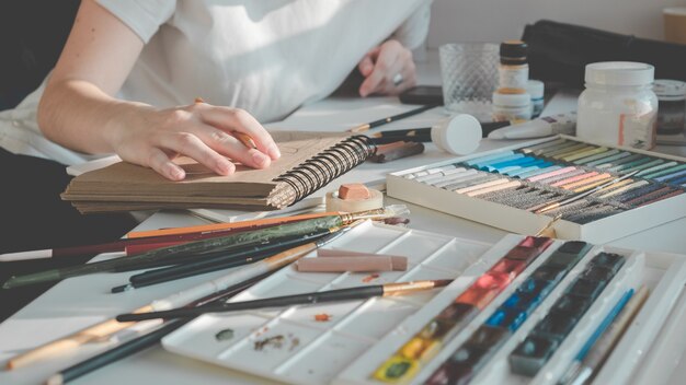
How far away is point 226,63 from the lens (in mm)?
1261

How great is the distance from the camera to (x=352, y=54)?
1.41 metres

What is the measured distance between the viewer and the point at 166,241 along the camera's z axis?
73 centimetres

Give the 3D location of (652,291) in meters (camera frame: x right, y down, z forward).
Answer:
(0.22, 0.07, 0.60)

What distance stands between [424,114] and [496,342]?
0.78m

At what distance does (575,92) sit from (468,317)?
0.86 meters

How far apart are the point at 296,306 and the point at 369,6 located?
35.1 inches

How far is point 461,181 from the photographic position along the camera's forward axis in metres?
0.85

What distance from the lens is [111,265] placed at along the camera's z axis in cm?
70

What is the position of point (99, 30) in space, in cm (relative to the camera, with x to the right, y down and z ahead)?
(-31, -21, 111)

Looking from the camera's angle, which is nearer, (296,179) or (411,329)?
(411,329)

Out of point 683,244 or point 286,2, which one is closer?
point 683,244

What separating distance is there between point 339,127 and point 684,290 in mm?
643

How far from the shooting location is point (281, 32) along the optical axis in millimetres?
1303

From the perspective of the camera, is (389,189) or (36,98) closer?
(389,189)

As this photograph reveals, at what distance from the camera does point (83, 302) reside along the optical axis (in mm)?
650

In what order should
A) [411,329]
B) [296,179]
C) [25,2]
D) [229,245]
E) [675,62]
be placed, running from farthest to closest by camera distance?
[25,2], [675,62], [296,179], [229,245], [411,329]

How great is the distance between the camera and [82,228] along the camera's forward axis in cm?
126

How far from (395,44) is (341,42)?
104 millimetres

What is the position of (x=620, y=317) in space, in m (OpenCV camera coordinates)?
(0.18, 0.08, 0.56)

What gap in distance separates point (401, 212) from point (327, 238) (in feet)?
0.36

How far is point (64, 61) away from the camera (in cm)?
113

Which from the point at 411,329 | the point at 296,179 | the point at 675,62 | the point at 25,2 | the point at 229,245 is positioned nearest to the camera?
the point at 411,329
